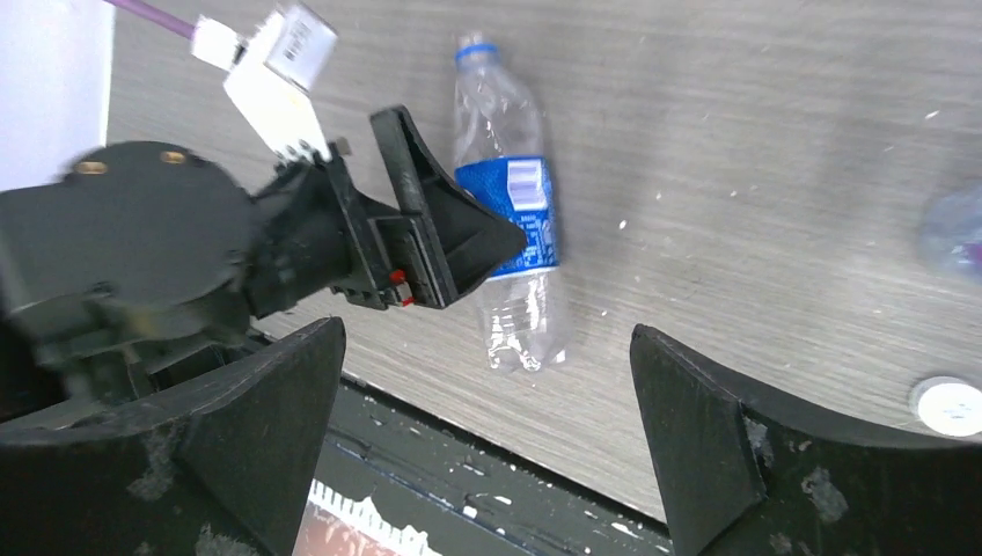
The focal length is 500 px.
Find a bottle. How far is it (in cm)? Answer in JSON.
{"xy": [499, 145], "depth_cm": 35.7}
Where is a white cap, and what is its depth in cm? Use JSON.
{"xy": [946, 399], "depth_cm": 26.7}
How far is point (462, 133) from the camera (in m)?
0.369
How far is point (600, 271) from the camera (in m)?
0.349
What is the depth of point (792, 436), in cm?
7.0
